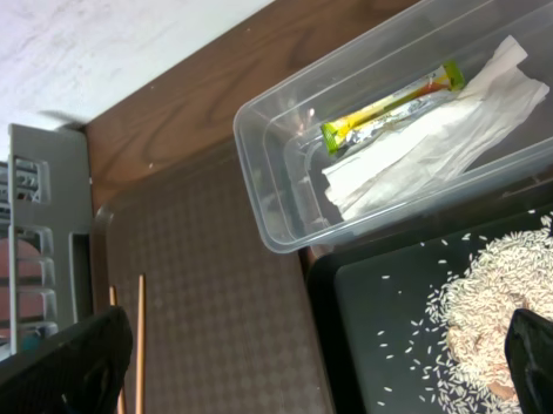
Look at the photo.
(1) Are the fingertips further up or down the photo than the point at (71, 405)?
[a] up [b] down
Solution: a
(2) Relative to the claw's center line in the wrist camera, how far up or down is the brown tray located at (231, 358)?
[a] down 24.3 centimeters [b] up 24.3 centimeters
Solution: a
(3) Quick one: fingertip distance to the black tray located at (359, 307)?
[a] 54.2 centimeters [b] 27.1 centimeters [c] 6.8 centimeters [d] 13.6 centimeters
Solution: b
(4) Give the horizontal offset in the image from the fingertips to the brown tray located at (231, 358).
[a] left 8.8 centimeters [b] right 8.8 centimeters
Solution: a
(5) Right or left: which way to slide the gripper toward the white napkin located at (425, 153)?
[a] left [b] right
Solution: b
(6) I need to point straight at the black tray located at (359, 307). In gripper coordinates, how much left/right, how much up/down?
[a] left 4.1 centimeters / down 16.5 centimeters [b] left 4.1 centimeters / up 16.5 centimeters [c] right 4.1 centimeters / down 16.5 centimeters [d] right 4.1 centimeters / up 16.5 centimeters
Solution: c
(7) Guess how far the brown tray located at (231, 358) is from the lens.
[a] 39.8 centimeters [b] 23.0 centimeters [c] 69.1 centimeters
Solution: a
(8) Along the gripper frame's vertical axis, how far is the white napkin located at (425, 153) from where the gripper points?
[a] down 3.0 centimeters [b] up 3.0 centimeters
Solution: a
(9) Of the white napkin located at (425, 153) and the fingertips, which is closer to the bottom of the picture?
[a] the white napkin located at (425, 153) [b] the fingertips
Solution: b
